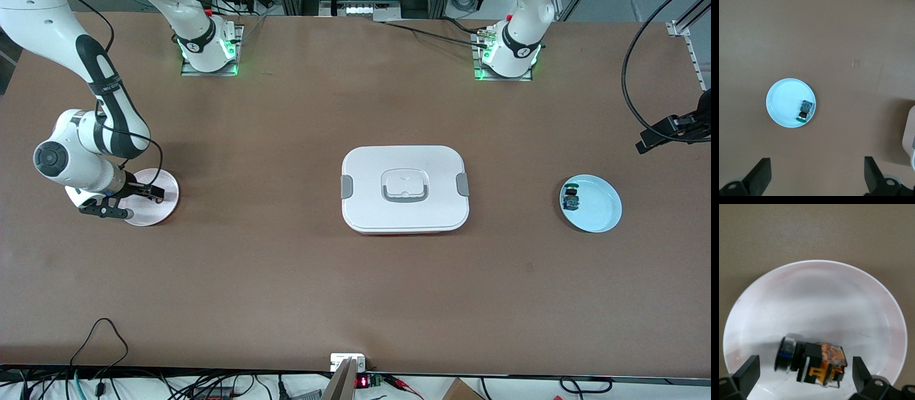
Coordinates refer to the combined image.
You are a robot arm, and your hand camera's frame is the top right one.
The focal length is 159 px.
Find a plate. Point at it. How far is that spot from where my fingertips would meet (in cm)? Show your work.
Where the fingertips would meet: at (818, 159), depth ≈ 16.4 cm
Plate: at (784, 100), depth ≈ 59.8 cm
Forward = object depth − fingertip depth = 59.8 − 16.4 = 43.4 cm
Right of the fingertips ≈ -15.6 cm
Down from the fingertips ≈ -5.9 cm
Total distance = √(forward² + right² + down²) = √(43.4² + (-15.6)² + (-5.9)²) = 46.5 cm
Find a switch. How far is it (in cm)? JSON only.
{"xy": [805, 110], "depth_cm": 57.3}
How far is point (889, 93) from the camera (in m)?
0.587
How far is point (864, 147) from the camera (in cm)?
61.4
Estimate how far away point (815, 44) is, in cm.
57.2
